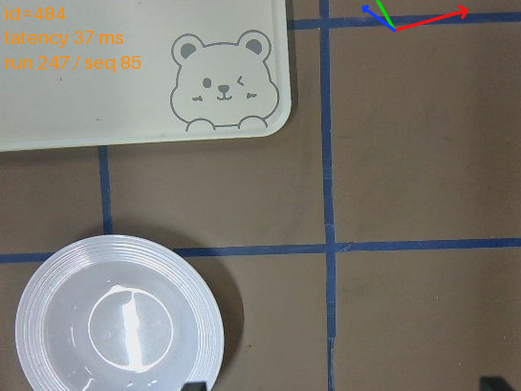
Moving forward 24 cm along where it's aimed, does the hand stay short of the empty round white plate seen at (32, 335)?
yes
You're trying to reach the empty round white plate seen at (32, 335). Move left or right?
left
